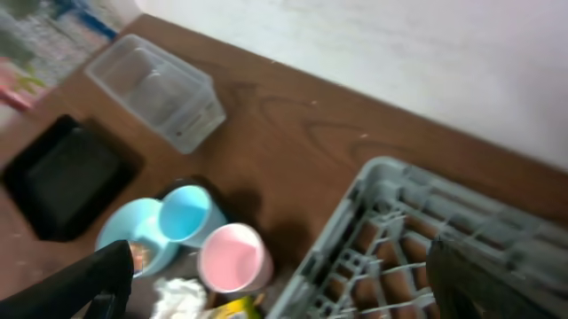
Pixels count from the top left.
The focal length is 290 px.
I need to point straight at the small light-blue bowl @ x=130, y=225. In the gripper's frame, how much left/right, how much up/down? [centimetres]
24.6 centimetres to the left, 22.1 centimetres down.
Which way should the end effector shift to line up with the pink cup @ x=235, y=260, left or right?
Left.
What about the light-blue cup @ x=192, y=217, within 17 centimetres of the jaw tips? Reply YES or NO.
NO.
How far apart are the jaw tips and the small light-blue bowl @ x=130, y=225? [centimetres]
Around 44.9 centimetres.
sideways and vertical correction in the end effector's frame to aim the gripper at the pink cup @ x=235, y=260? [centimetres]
6.0 centimetres to the left, 20.3 centimetres down.
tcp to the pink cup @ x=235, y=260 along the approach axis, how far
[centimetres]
Around 21.1 centimetres.
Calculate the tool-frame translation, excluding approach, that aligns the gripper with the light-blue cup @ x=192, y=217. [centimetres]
12.7 centimetres to the left, 17.3 centimetres down.
